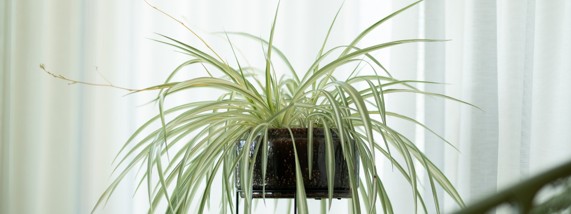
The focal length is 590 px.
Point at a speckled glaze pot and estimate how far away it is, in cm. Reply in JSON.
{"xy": [287, 165], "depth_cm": 95.6}
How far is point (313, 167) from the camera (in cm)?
95.8
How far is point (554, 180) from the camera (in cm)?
46.3
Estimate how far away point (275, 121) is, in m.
1.027
